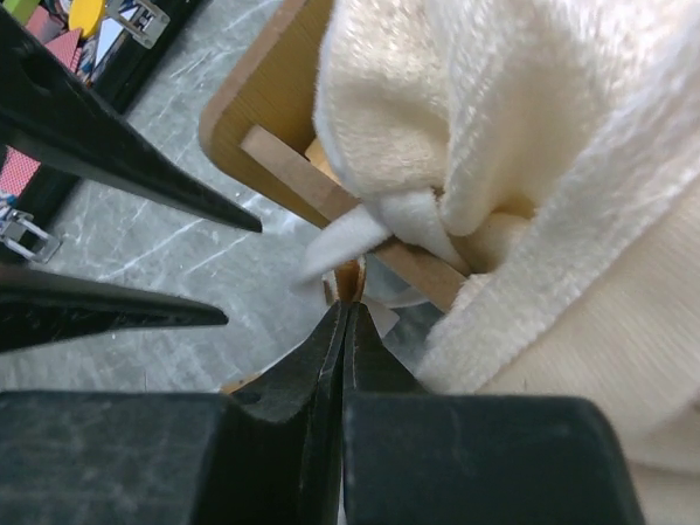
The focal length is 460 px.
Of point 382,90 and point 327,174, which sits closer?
point 382,90

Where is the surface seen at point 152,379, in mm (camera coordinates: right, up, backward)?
(-118, -70, -279)

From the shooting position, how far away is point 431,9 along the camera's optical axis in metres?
0.070

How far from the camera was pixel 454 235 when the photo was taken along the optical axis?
0.323 feet

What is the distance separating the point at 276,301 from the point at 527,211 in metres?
0.183

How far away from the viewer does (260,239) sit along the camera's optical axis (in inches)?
10.47

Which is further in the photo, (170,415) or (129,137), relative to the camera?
(129,137)

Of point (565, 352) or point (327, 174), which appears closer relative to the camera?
point (565, 352)

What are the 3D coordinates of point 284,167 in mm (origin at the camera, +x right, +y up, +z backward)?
(-19, 28, -136)

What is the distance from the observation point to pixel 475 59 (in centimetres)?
6.3

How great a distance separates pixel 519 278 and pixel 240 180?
0.115 metres

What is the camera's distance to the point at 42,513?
3.0 centimetres

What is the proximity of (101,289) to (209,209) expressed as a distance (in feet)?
0.123

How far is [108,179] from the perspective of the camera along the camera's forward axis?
4.83 inches

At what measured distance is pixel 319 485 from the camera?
0.061 m

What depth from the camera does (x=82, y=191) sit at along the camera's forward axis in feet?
1.196

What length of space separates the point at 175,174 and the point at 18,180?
0.315m

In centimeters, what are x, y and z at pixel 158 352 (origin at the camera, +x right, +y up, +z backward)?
(-11.6, -5.4, -28.2)

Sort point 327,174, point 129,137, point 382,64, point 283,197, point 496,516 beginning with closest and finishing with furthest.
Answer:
point 496,516 → point 382,64 → point 129,137 → point 327,174 → point 283,197

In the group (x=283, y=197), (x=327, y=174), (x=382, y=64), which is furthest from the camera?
(x=283, y=197)

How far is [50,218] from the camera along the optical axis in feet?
1.213
